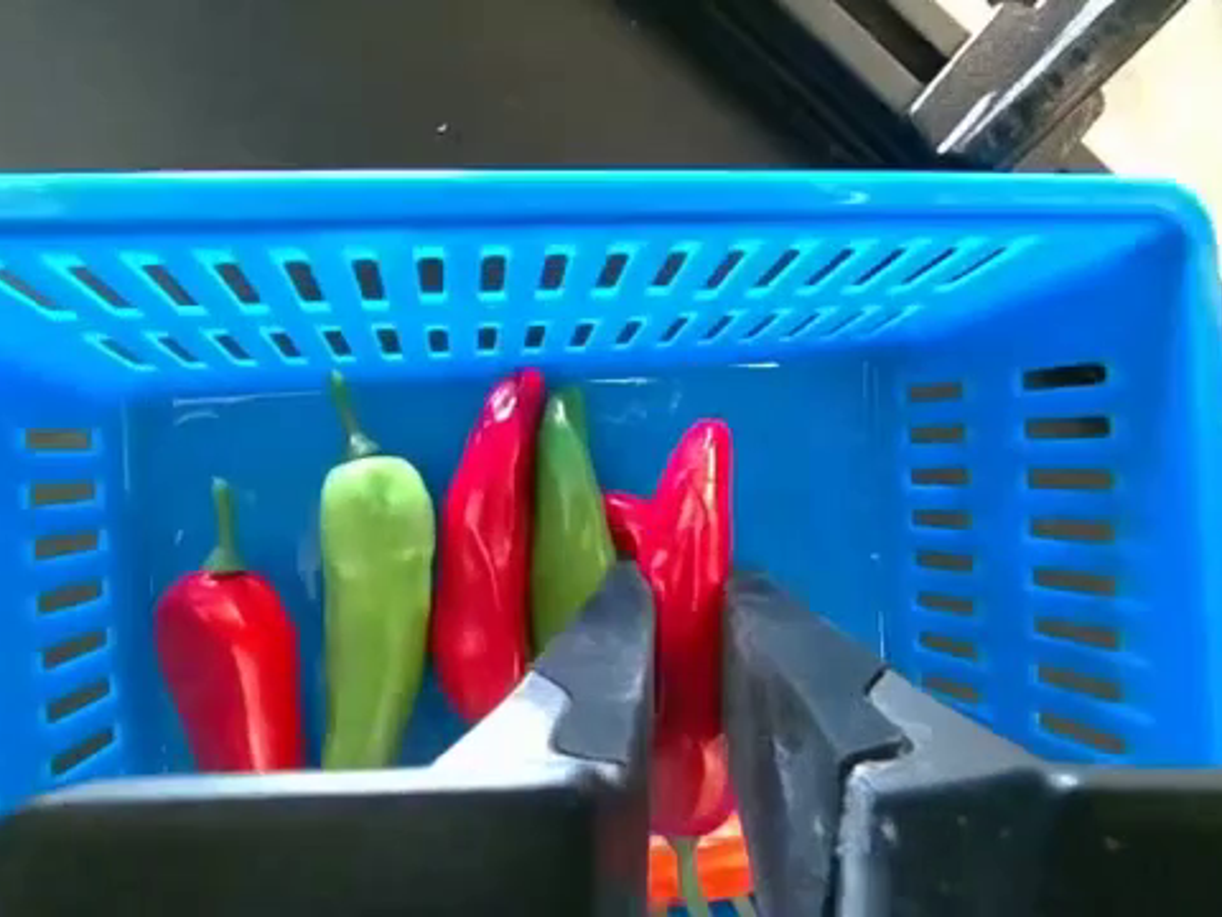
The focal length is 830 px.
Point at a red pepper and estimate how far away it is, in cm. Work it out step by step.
Position in the image: (225, 632)
Endpoints: (155, 635), (289, 620)
Apparent span = √((289 − 155)² + (635 − 620)²) = 135 px
True span ≈ 1.8 cm
Distance = focal length × true span ÷ apparent span = 830 × 1.8 ÷ 135 = 11.1 cm
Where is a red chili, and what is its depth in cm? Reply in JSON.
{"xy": [670, 531], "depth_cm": 10.8}
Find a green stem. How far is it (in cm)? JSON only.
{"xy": [225, 561], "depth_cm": 12.0}
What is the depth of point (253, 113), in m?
0.132
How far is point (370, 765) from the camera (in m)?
0.116
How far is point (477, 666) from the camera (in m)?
0.115
